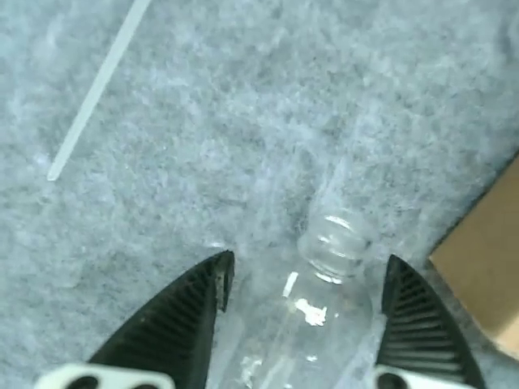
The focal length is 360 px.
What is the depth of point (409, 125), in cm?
11.2
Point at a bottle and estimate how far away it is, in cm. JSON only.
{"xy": [305, 328], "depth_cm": 14.1}
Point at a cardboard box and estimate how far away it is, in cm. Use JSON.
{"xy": [476, 259], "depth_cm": 10.8}
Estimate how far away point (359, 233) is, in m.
0.126
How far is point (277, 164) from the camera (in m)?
0.117
